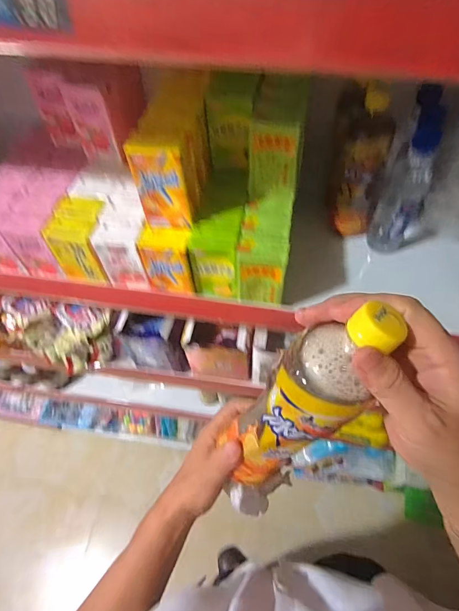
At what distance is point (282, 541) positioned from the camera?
1181 millimetres

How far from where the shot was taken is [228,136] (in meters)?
0.527

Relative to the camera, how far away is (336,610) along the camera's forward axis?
257mm

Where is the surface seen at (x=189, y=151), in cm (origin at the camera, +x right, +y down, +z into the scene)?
(-4.7, -18.4, 46.3)

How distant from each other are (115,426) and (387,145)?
1185mm

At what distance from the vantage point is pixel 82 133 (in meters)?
0.571

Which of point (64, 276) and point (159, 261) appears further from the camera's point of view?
point (64, 276)

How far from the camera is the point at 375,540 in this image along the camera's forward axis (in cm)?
107.6

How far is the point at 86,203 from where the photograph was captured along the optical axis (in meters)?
0.541

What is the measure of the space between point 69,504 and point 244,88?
53.58 inches

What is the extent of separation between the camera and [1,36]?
287 millimetres

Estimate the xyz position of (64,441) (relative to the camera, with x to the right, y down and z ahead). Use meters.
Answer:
(-0.617, 0.515, 1.325)

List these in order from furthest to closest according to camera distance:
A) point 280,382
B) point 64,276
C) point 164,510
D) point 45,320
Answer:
point 45,320 > point 64,276 > point 164,510 > point 280,382

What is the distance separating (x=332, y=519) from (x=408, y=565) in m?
0.250

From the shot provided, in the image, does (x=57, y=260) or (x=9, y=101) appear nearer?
(x=57, y=260)

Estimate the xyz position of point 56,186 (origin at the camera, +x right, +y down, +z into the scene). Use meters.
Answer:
(-0.257, -0.173, 0.567)

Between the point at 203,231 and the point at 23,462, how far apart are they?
128.6 centimetres

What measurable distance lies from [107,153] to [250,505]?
1.749ft

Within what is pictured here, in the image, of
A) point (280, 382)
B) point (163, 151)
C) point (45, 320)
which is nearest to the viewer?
point (280, 382)

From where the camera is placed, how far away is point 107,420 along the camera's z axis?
4.176 ft

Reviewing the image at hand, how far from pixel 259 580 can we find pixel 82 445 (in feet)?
3.925

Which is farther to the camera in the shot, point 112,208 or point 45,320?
point 45,320

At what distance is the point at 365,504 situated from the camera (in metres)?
1.120
